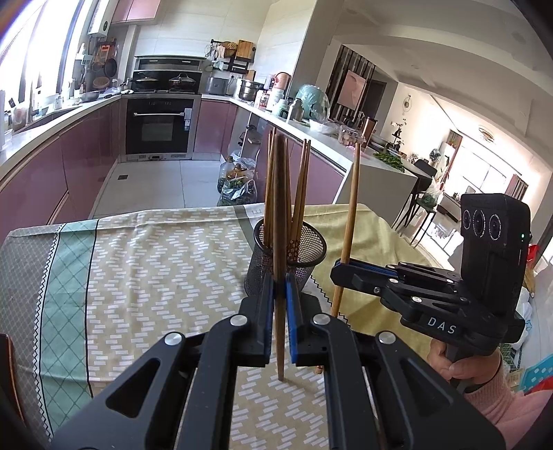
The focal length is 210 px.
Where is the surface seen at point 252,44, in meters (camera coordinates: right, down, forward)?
(-0.341, -2.353, 2.035)

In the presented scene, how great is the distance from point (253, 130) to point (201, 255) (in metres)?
1.594

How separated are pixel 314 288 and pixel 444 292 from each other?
0.208 m

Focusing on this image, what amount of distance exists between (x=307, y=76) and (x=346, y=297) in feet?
6.285

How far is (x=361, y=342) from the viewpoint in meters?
0.070

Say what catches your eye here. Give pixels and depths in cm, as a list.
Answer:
- patterned tablecloth [155, 277]: 25.4 cm
- plain brown chopstick [279, 221]: 11.4 cm

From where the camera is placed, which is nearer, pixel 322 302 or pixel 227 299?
pixel 227 299

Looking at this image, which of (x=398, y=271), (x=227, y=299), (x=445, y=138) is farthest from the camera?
(x=445, y=138)

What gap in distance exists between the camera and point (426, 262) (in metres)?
0.463

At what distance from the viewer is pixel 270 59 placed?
1834 millimetres

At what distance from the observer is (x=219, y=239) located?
35.4 cm

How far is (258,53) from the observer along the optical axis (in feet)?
6.807

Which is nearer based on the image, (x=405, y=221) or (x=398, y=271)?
(x=398, y=271)

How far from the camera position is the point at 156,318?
20.8 centimetres

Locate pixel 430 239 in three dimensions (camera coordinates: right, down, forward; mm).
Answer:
(2858, 275, 3236)

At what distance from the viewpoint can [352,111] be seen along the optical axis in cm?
337.5

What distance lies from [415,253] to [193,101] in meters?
2.336

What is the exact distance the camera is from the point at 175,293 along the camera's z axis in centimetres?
24.6
